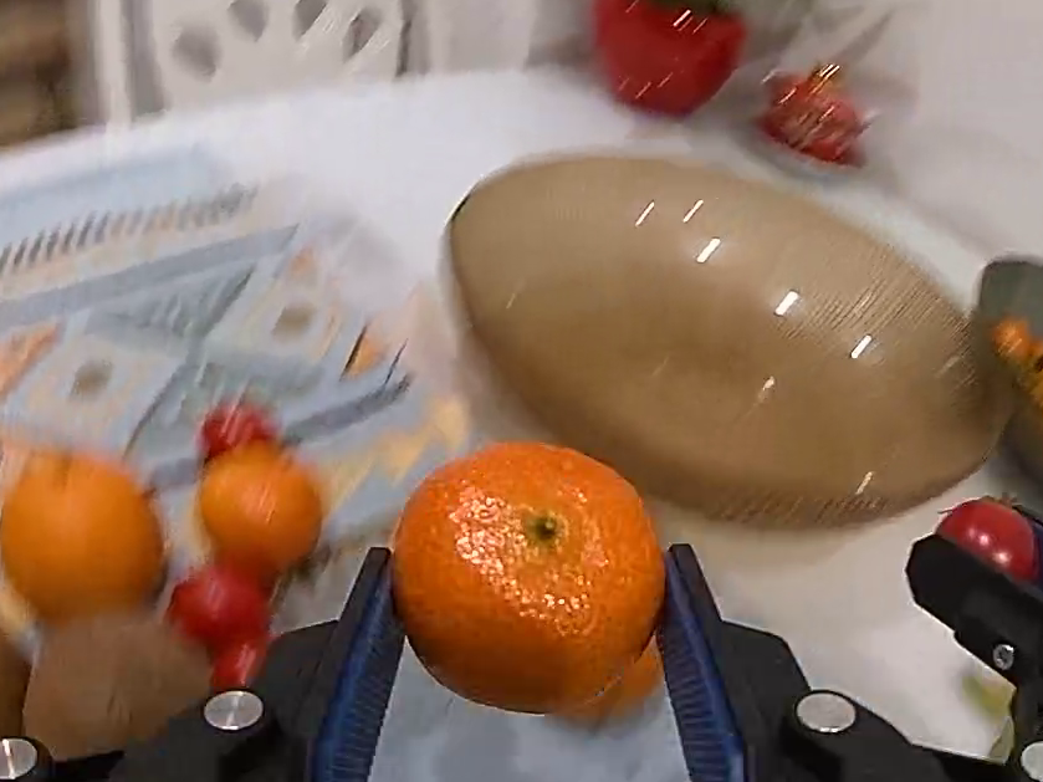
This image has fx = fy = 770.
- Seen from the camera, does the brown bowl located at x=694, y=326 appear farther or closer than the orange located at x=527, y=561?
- farther
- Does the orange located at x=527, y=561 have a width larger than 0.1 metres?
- no
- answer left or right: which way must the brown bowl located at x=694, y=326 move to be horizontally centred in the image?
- left
